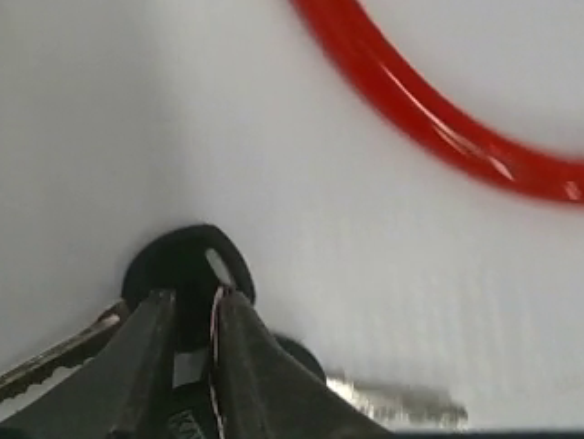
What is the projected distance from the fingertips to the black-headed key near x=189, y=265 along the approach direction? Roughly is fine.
0.01 m forward.
